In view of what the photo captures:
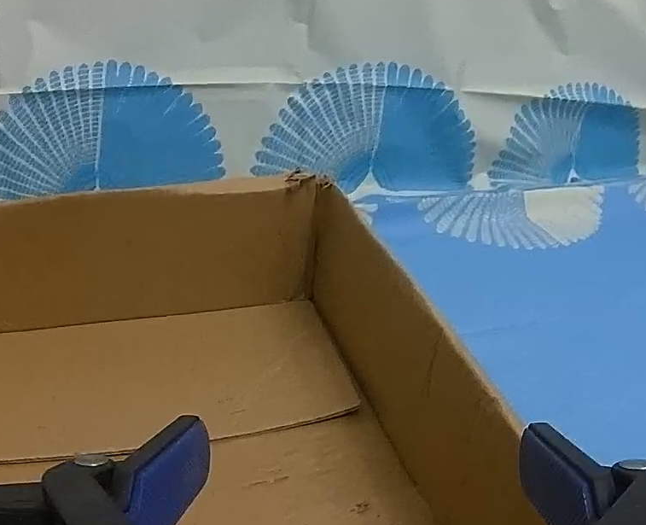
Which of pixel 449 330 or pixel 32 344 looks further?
pixel 32 344

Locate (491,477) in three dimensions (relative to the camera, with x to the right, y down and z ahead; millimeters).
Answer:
(71, 91, 253)

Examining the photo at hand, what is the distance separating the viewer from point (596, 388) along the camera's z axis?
1.466 ft

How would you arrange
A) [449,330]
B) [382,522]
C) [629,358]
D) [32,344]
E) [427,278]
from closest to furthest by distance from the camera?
1. [449,330]
2. [382,522]
3. [32,344]
4. [629,358]
5. [427,278]

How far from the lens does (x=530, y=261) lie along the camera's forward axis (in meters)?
0.615

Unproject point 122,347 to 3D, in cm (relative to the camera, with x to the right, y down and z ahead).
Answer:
(-14.3, 5.9, 43.4)

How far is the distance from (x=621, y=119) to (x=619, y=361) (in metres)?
0.472

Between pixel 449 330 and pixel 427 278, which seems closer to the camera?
pixel 449 330

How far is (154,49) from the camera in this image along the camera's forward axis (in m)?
0.603

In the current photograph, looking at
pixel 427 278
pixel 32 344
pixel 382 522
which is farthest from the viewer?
pixel 427 278

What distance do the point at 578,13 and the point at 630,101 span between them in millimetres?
153

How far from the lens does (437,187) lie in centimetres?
75.0

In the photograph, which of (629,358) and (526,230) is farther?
(526,230)

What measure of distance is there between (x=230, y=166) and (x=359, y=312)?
322mm

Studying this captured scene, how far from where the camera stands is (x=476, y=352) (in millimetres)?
483

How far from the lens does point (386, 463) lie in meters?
0.353

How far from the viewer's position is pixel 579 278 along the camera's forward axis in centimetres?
59.1

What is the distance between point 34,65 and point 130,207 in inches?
10.38

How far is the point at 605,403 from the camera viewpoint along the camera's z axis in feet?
1.419

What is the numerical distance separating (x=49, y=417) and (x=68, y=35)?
384 mm

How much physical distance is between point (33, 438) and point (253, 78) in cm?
43.0

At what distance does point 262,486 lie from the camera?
337 mm

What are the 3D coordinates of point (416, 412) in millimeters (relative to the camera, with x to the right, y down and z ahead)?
(49, 79, 326)
